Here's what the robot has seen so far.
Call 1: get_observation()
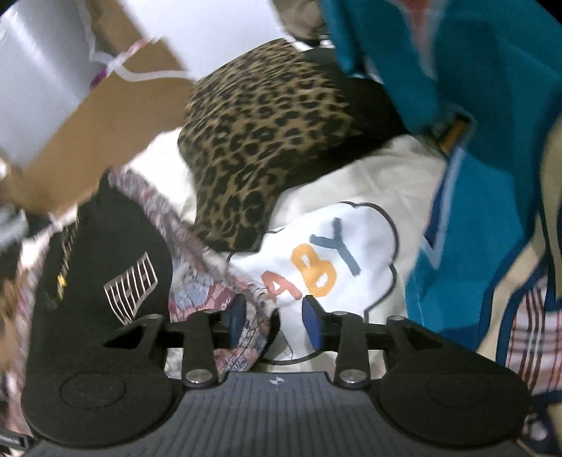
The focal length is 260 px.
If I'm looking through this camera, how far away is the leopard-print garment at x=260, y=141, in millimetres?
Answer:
257
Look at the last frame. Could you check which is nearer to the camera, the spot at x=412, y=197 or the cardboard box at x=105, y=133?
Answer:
spot at x=412, y=197
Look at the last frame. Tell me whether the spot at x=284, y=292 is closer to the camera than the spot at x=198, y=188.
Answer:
Yes
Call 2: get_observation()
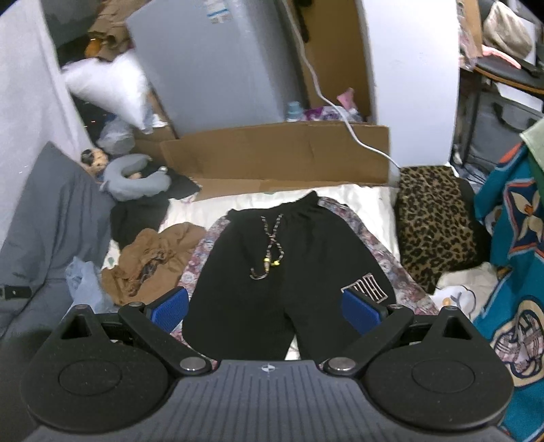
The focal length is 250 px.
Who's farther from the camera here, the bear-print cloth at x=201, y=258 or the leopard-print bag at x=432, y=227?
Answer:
bear-print cloth
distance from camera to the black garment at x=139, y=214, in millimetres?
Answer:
830
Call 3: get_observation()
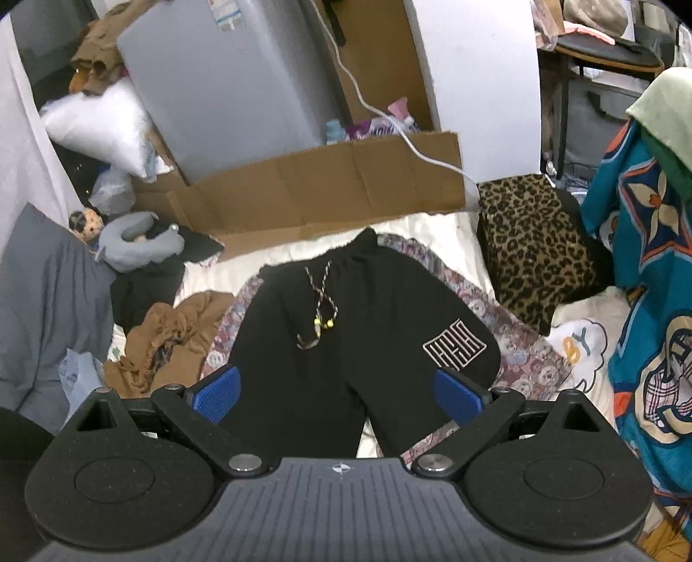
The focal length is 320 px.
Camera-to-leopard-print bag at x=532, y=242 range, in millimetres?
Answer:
516
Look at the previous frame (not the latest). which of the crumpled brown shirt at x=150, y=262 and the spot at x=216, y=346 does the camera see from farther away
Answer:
crumpled brown shirt at x=150, y=262
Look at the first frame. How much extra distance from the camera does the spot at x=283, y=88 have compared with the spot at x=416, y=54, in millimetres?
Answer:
140
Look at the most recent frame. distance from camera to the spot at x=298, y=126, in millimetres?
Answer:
747
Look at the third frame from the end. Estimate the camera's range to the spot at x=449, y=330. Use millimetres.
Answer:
142
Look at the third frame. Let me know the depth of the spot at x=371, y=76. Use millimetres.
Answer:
801
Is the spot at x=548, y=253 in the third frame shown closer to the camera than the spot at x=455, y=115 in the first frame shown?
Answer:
No
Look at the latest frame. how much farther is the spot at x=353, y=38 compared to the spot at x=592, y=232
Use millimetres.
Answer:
192
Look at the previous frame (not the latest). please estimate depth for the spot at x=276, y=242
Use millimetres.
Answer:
682
